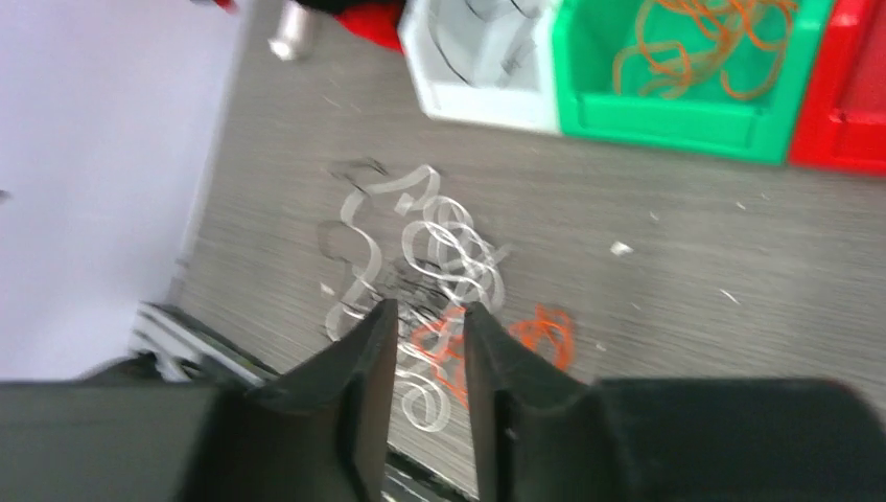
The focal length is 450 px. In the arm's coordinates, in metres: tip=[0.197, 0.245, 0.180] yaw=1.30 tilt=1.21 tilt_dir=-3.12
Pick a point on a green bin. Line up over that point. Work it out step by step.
Green bin: pixel (702, 122)
Going straight down, the gripper lands at: (598, 336)
Offset right in the picture ≈ 0.077 m
Offset up in the picture ≈ 0.101 m
Picture right, in the arm's axes = (cos(yaw), sin(yaw)) = (cos(1.30), sin(1.30)) = (0.267, 0.964)
Picture up, in the arm's axes = (-sin(yaw), cos(yaw)) = (-0.964, 0.267)
Move = offset right × picture right + offset up × picture up = 0.077 × (0.267, 0.964) + 0.101 × (-0.964, 0.267) = (-0.077, 0.101) m
New position = tip + move = (0.197, 0.245) + (-0.077, 0.101) = (0.120, 0.346) m
Distance to move = √((-0.077)² + 0.101²) = 0.127 m
Lined up to begin with (within 0.02 m)? 0.127 ≥ 0.02, so no
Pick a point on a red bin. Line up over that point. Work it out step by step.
Red bin: pixel (838, 143)
Going straight down, the gripper lands at: (598, 336)
Offset right in the picture ≈ 0.125 m
Offset up in the picture ≈ 0.076 m
Picture right, in the arm's axes = (cos(yaw), sin(yaw)) = (cos(1.30), sin(1.30)) = (0.267, 0.964)
Picture up, in the arm's axes = (-sin(yaw), cos(yaw)) = (-0.964, 0.267)
Move = offset right × picture right + offset up × picture up = 0.125 × (0.267, 0.964) + 0.076 × (-0.964, 0.267) = (-0.040, 0.141) m
New position = tip + move = (0.197, 0.245) + (-0.040, 0.141) = (0.157, 0.386) m
Distance to move = √((-0.040)² + 0.141²) = 0.147 m
Lined up to begin with (within 0.02 m)? 0.147 ≥ 0.02, so no
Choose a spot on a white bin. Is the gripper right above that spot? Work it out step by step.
White bin: pixel (474, 41)
Going straight down, the gripper lands at: (598, 336)
Offset right in the picture ≈ -0.067 m
Offset up in the picture ≈ 0.231 m
Picture right, in the arm's axes = (cos(yaw), sin(yaw)) = (cos(1.30), sin(1.30)) = (0.267, 0.964)
Picture up, in the arm's axes = (-sin(yaw), cos(yaw)) = (-0.964, 0.267)
Move = offset right × picture right + offset up × picture up = -0.067 × (0.267, 0.964) + 0.231 × (-0.964, 0.267) = (-0.241, -0.003) m
New position = tip + move = (0.197, 0.245) + (-0.241, -0.003) = (-0.044, 0.242) m
Distance to move = √((-0.241)² + (-0.003)²) = 0.241 m
Lined up (within 0.02 m)? 0.241 ≥ 0.02, so no
